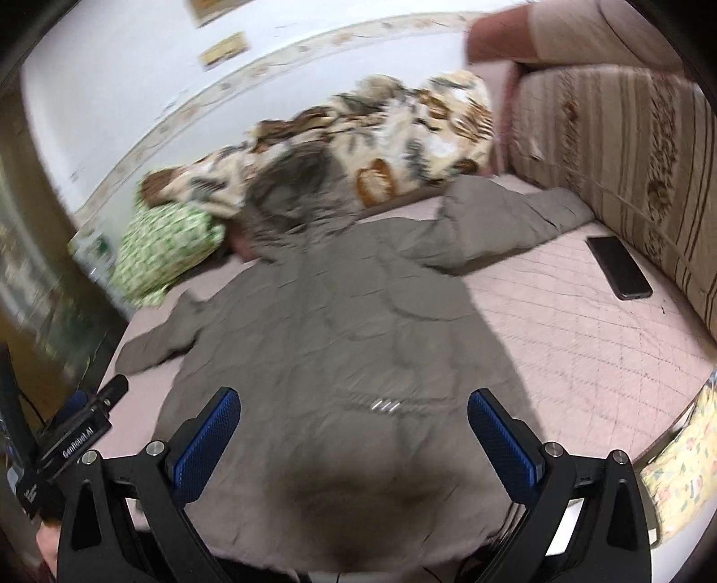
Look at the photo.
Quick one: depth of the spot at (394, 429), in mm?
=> 255 millimetres
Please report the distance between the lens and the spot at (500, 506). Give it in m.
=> 0.16 metres
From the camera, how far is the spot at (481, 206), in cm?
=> 39 centimetres
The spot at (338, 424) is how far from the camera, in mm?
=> 278 millimetres
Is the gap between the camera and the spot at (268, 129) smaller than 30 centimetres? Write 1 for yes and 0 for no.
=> 0
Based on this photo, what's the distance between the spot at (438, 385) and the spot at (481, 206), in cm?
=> 30 centimetres
